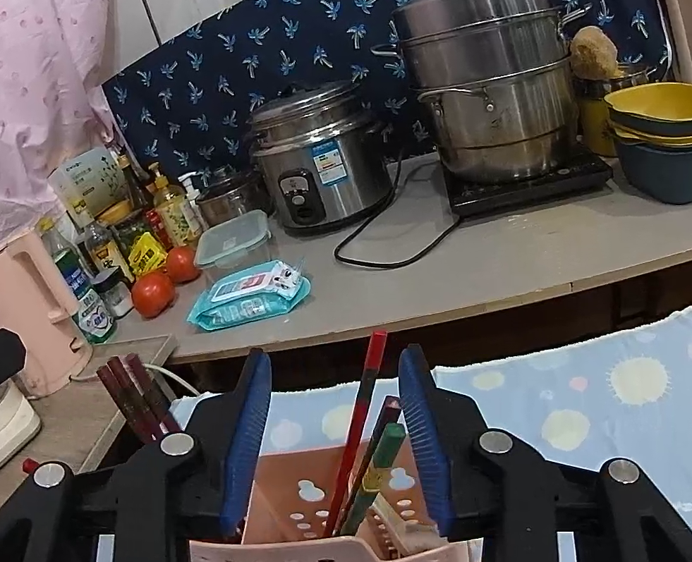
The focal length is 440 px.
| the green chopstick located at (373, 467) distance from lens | 15.9 centimeters. |
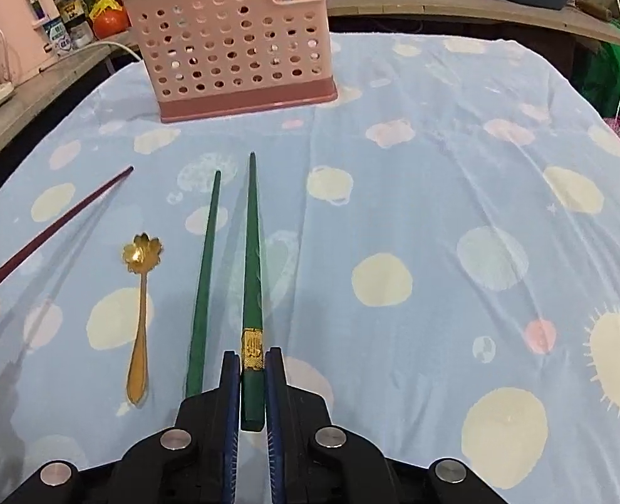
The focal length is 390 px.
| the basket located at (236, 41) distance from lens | 31.2 centimeters. |
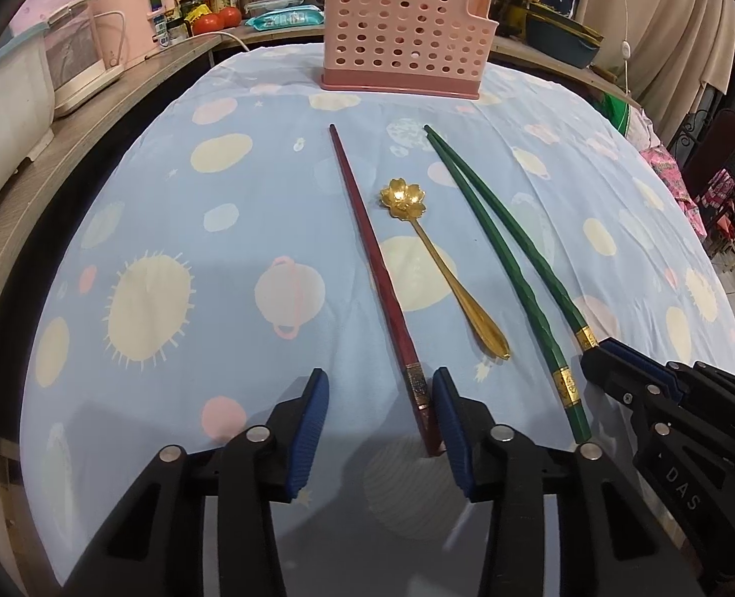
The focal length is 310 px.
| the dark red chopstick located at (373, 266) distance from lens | 15.4 centimeters. |
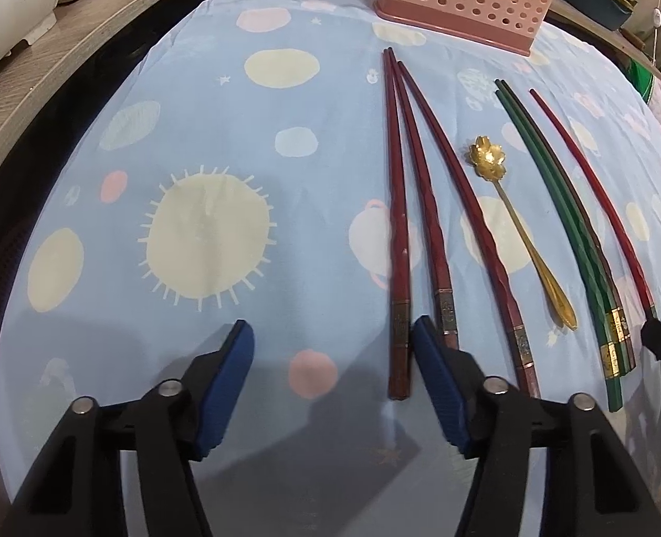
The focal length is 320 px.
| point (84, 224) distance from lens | 13.5 centimeters. |
